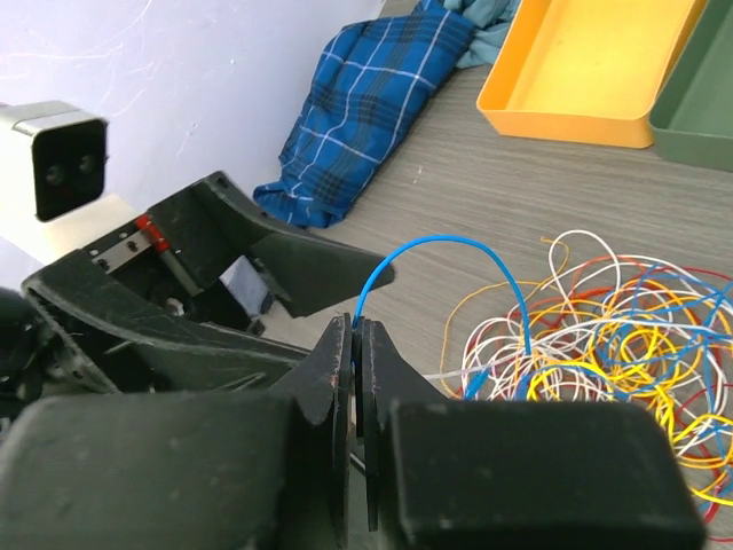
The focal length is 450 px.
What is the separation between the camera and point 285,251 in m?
0.257

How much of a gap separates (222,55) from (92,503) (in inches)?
30.45

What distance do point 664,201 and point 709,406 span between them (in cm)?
18.5

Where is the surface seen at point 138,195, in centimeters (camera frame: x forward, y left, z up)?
(67.5, 34.9, 12.0)

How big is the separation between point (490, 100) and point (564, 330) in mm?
279

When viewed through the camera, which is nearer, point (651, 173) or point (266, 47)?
point (651, 173)

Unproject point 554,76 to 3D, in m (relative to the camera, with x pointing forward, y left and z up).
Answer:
(0.522, -0.219, 0.233)

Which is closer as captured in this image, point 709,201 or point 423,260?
point 709,201

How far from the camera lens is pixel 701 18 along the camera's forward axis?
1.285 feet

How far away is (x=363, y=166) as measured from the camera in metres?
0.620

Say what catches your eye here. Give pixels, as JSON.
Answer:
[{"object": "blue cable", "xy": [457, 240]}]

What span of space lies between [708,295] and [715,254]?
1.45 inches

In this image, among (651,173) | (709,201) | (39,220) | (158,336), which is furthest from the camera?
(651,173)

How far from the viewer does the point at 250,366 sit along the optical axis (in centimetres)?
16.9

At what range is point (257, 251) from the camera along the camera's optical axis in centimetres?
26.1

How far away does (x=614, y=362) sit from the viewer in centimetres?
39.0

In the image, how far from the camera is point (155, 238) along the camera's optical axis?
0.734 feet

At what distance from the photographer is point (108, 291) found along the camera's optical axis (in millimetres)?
168
